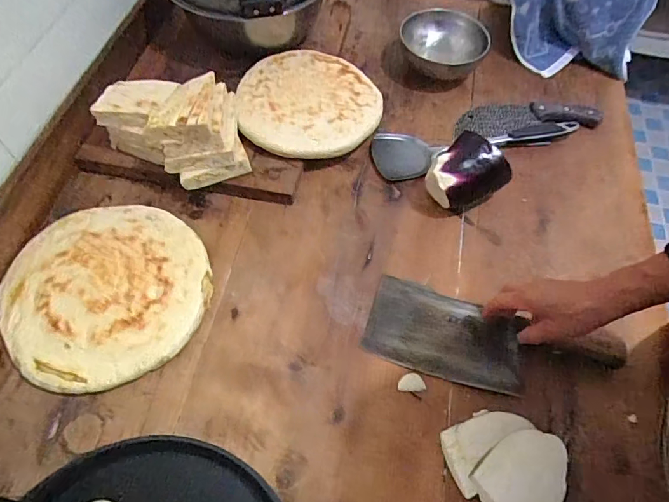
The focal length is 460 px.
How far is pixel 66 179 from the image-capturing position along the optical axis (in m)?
0.66

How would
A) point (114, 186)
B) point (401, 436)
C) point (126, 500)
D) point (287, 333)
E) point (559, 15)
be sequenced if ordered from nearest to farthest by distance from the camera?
1. point (126, 500)
2. point (401, 436)
3. point (287, 333)
4. point (114, 186)
5. point (559, 15)

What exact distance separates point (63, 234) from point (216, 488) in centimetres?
38.5

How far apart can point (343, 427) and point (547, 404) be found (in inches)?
9.49

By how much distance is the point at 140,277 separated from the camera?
574 mm

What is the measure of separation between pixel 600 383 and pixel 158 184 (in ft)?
2.10

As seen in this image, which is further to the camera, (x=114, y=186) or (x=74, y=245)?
(x=114, y=186)

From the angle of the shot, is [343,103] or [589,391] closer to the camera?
[589,391]

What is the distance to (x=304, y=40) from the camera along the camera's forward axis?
2.614ft

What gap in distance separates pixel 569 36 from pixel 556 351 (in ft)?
2.00

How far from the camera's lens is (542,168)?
2.370 feet

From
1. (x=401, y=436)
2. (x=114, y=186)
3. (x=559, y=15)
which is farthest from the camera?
(x=559, y=15)

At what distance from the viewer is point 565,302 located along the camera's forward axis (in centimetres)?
45.9

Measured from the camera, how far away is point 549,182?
2.340 ft

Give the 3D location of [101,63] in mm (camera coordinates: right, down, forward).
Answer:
(-362, -291, 709)

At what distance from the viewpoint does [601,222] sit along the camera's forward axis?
2.227 ft

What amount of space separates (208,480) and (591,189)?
666mm

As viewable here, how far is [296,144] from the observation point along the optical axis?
65.8 centimetres

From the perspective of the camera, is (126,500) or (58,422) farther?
(58,422)

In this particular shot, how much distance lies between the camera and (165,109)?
589 mm

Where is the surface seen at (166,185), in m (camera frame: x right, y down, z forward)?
(-0.246, -0.095, 0.667)

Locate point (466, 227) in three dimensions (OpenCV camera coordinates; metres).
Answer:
(0.190, -0.034, 0.659)

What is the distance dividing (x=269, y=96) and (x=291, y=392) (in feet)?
1.42
